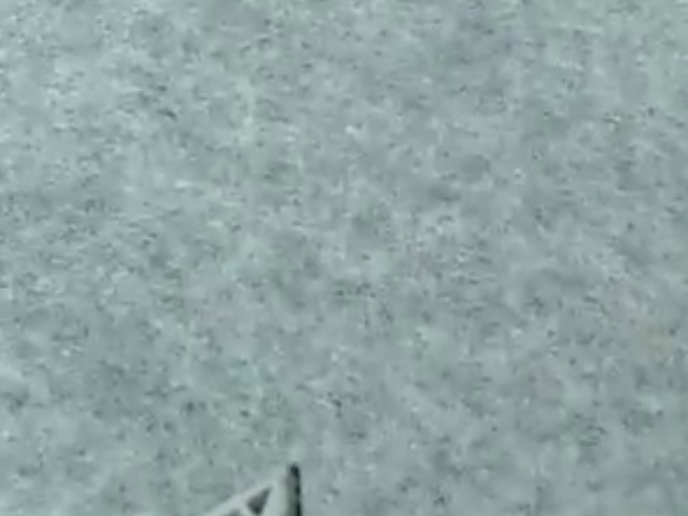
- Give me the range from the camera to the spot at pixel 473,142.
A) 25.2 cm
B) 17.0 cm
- A
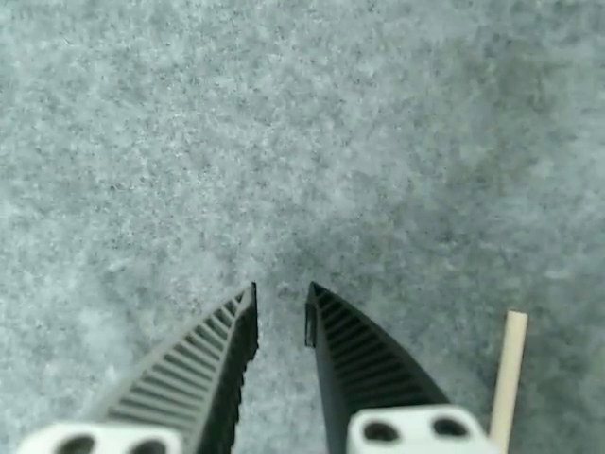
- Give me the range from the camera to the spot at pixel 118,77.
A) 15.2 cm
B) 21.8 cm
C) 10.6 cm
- A
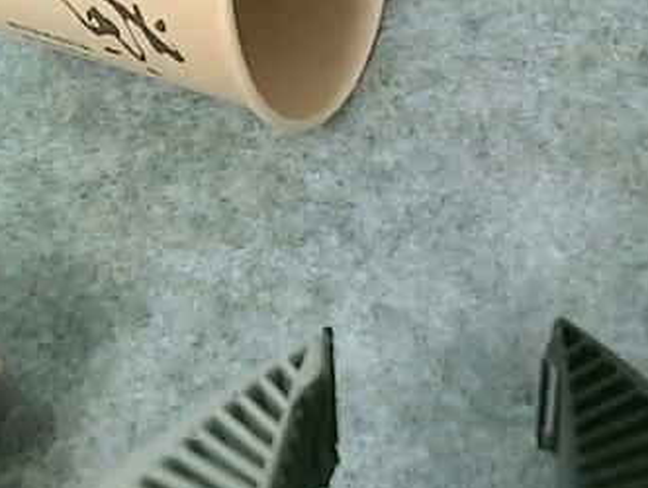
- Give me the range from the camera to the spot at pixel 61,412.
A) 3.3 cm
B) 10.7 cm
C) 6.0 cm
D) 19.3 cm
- D
